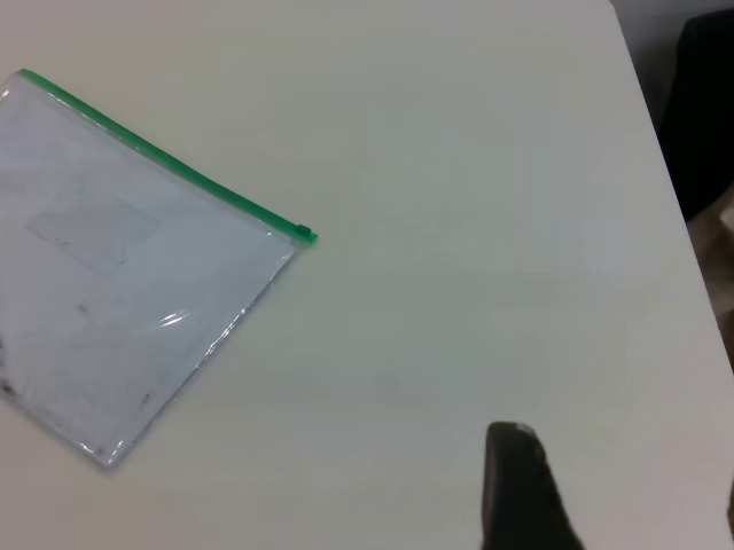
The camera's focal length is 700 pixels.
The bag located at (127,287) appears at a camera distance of 535mm.
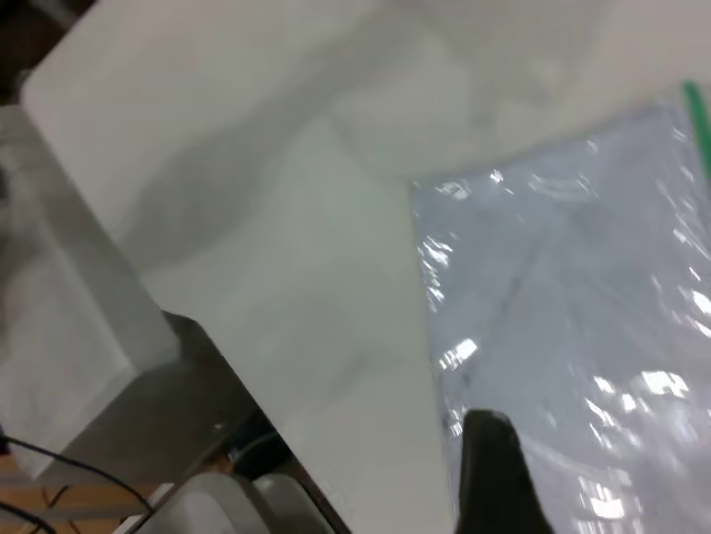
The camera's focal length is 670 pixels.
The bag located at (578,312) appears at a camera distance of 500mm.
